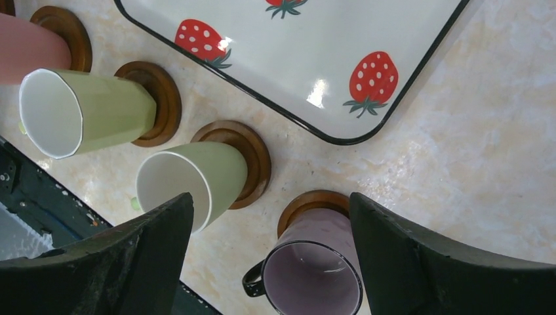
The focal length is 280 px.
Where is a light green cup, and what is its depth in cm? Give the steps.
Location: (87, 113)
Endpoints: (84, 152), (89, 74)
Apparent size = sqrt((89 - 84)^2 + (152 - 74)^2) = 78 px
True size: about 7.6 cm
Depth = focal length * true size / apparent size = 280 * 7.6 / 78 = 27.3 cm
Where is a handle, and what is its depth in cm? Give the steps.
Location: (254, 287)
Endpoints: (252, 267), (254, 296)
Apparent size = sqrt((254 - 252)^2 + (296 - 267)^2) = 29 px
True size: about 3.1 cm
Depth = focal length * true size / apparent size = 280 * 3.1 / 29 = 29.9 cm
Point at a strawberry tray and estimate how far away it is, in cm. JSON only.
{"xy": [325, 57], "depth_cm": 28.9}
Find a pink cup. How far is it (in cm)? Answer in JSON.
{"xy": [35, 49], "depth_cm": 33.7}
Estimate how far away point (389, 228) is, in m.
0.097
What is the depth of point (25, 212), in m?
0.494
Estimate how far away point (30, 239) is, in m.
0.508
